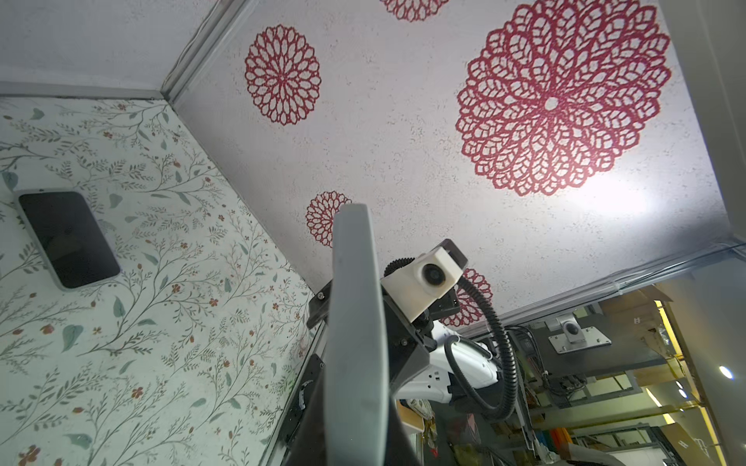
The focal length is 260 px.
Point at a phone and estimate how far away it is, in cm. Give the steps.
Location: (55, 212)
Edge pixels: (43, 189), (93, 284)
Size in pixels = sqrt((93 - 43)**2 + (284 - 189)**2) = 107 px
Real size ~ 15.5 cm
Depth = focal length * real size / size in pixels = 260 * 15.5 / 107 = 37.7 cm
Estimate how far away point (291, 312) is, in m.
0.704
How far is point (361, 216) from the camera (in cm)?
8.4
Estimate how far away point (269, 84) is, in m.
0.681
